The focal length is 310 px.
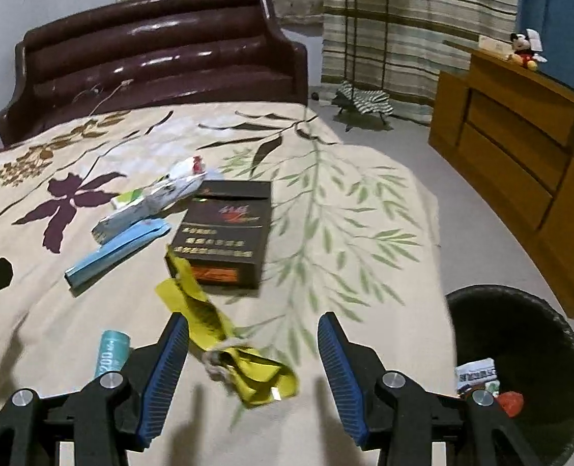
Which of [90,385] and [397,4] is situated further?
[397,4]

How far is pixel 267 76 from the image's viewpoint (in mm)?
1724

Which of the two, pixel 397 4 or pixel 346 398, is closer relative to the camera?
pixel 346 398

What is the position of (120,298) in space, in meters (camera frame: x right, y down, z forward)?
(-0.103, 0.041, 0.173)

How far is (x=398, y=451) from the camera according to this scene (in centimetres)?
5.2

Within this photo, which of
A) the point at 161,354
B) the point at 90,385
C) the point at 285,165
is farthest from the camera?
the point at 285,165

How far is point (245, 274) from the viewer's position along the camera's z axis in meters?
0.176

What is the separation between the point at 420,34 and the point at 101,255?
88.39 inches

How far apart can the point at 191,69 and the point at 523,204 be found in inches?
80.38

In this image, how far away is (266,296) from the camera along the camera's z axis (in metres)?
0.180

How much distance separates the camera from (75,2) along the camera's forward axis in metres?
1.542

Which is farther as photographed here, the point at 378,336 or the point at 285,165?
the point at 285,165

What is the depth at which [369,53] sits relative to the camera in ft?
5.981

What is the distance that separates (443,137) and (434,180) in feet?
1.185

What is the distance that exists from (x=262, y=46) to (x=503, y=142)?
1636 mm

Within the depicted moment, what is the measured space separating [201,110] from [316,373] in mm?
470

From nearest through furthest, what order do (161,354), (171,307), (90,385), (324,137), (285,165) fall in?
1. (90,385)
2. (161,354)
3. (171,307)
4. (285,165)
5. (324,137)

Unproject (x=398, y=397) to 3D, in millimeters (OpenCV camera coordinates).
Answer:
(29, 41, 69)

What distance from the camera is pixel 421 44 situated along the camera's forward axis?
1693 millimetres

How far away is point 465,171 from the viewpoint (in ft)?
4.791

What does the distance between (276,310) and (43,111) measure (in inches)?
87.27

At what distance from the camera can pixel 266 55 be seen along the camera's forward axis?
6.343 ft

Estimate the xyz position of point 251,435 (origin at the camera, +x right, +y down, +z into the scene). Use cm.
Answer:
(-1.3, 8.9, 11.7)
